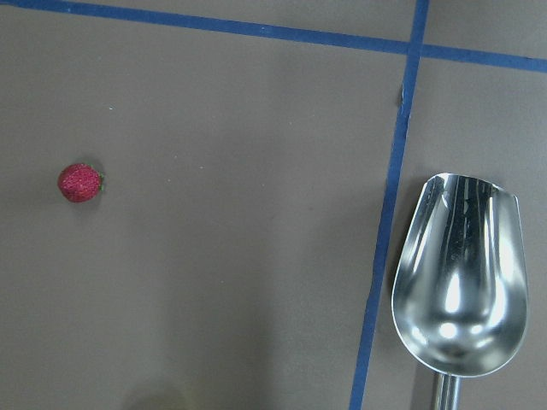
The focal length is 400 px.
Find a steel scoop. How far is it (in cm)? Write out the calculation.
Position in the image: (460, 295)
Opposite edges: (459, 175), (459, 377)
Apparent size = 377 - 175 = 202 px
True size ≈ 15.1 cm
Depth = focal length × true size / apparent size = 400 × 15.1 / 202 = 29.9 cm
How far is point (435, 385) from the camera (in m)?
0.324
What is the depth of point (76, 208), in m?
0.339
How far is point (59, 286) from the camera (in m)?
0.344
